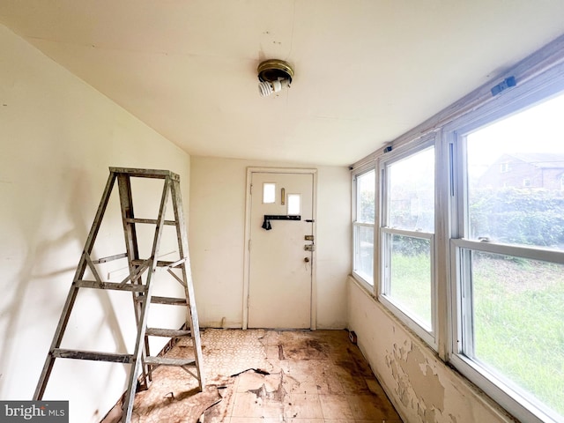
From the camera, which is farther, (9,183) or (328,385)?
(328,385)

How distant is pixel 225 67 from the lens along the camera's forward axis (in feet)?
3.26

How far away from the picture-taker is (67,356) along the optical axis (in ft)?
3.21

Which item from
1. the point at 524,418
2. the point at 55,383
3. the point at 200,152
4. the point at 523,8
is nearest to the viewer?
the point at 523,8

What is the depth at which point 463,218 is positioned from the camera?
121cm

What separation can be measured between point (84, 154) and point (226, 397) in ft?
6.47

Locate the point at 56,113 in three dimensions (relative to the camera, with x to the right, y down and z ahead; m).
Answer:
(-1.12, -0.49, 1.05)

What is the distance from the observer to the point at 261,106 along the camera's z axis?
1.35 m

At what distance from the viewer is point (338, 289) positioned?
2781mm

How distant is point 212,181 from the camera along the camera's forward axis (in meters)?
2.70

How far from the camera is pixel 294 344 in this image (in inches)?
94.0

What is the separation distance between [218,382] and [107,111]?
222cm

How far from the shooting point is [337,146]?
2.12 metres

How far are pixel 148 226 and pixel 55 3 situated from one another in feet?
4.66

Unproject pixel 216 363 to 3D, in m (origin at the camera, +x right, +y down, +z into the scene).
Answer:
(-0.63, 1.46, 2.03)

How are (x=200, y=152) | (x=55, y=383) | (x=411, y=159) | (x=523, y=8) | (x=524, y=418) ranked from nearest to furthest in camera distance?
(x=523, y=8)
(x=524, y=418)
(x=55, y=383)
(x=411, y=159)
(x=200, y=152)

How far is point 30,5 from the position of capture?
0.72m

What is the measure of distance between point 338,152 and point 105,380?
2.67 meters

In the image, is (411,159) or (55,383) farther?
(411,159)

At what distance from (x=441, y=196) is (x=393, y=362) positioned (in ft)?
4.38

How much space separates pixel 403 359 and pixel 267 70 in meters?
2.06

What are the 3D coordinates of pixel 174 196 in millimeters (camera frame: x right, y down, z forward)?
(-739, -106, 1448)
